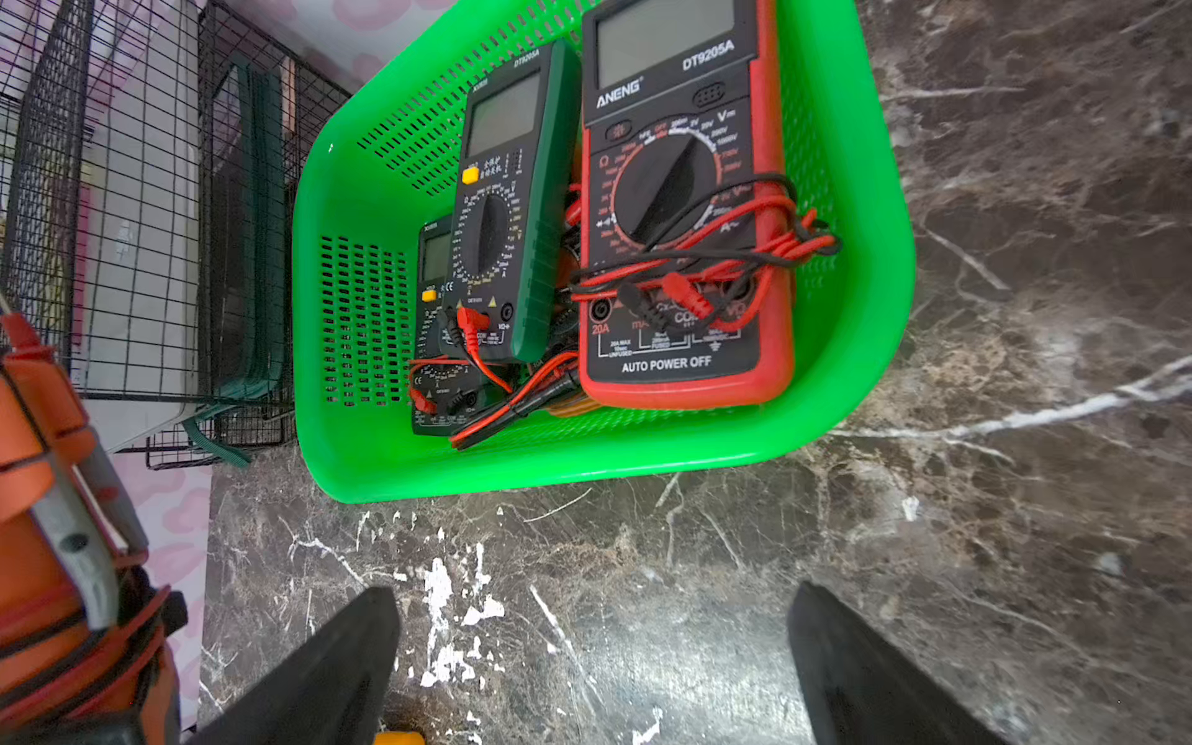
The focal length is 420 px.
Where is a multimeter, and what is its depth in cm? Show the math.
Pixel: (523, 104)
Edges: (492, 361), (530, 51)
Size in the image = sqrt((530 - 492)**2 + (361 - 51)**2) = 312 px
Real size ~ 16.5 cm
Distance from the camera = focal length * real size / size in the image = 420 * 16.5 / 312 = 22.2 cm
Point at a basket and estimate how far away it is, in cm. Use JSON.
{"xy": [379, 177], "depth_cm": 34.5}
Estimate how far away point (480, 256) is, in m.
0.24
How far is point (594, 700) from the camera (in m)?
0.28
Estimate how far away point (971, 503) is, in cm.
19.7
